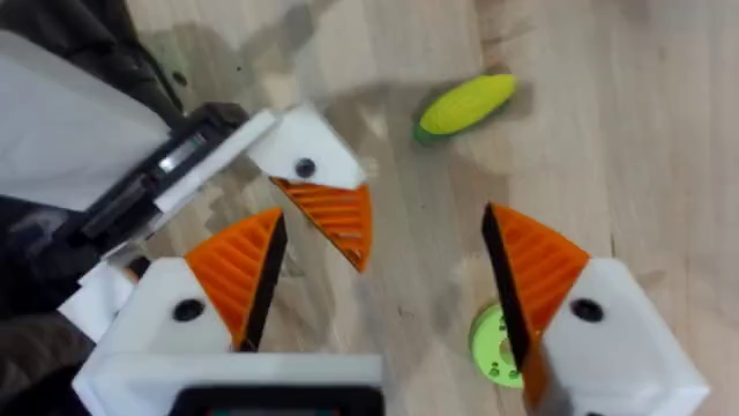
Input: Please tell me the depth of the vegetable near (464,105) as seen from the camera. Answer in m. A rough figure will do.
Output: 0.34 m
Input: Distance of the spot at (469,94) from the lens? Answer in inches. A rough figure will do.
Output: 14 in
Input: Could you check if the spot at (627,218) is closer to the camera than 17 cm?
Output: no
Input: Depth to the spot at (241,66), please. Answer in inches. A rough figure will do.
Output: 15 in
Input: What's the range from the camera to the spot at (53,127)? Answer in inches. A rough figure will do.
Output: 6 in
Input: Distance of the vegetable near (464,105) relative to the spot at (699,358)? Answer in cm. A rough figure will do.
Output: 35 cm
